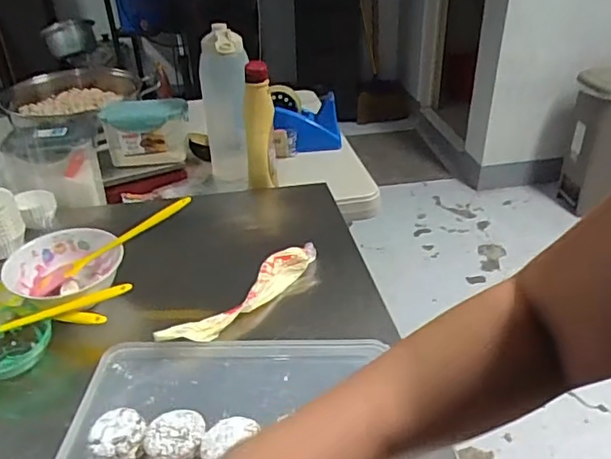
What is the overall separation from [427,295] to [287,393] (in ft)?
4.348

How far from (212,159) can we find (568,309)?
2.708 feet

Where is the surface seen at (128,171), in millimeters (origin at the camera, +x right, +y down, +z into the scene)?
(-309, -101, 959)

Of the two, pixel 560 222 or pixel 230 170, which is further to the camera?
pixel 560 222

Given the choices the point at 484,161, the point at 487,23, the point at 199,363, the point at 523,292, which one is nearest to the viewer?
the point at 523,292

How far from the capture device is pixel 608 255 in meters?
0.271

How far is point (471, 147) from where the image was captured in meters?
2.208

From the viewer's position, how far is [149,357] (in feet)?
1.889

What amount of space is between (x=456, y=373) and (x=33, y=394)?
1.480ft

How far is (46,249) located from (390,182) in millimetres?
1925

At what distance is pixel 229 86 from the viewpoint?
0.975 meters

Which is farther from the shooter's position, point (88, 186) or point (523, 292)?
point (88, 186)

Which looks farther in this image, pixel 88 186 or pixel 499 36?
pixel 499 36

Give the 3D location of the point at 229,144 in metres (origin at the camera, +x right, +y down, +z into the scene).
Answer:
(-0.143, -0.161, 1.038)

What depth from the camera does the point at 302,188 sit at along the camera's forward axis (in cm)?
89.4

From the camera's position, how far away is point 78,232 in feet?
2.230

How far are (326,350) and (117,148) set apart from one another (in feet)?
1.930

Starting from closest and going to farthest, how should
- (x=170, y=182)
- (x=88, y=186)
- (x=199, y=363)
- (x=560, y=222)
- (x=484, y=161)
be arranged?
(x=199, y=363), (x=88, y=186), (x=170, y=182), (x=560, y=222), (x=484, y=161)

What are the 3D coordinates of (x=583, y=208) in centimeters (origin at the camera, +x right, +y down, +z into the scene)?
(104.2, -7.7, 206.5)

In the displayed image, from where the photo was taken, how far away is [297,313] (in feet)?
2.087

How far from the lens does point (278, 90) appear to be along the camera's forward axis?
42.27 inches

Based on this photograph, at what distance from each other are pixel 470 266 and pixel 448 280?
12.6cm

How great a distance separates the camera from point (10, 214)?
0.727 metres
